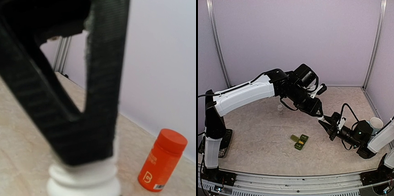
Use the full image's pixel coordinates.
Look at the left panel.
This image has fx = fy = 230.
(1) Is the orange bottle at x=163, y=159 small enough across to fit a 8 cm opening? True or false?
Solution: true
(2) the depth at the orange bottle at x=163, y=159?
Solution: 36.7 cm
